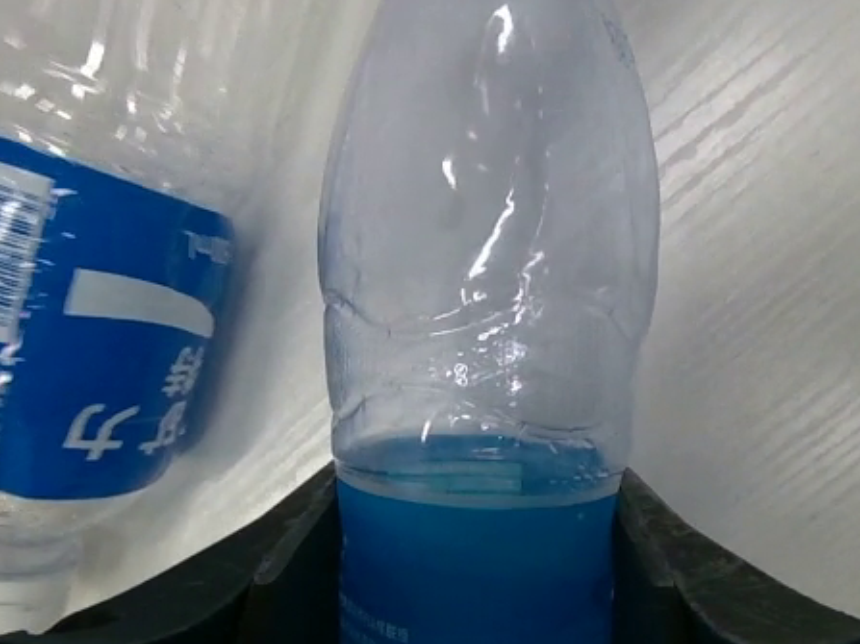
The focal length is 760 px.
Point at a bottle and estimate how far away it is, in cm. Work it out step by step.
Pixel: (487, 214)
Edge pixels: (329, 388), (632, 388)
Span in the image = 632 - 329 = 303 px
Physical span: about 7.6 cm
Depth = focal length * physical span / span in the image = 760 * 7.6 / 303 = 19.1 cm
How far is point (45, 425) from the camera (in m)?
0.153
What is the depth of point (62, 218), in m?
0.144
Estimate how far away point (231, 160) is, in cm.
20.0
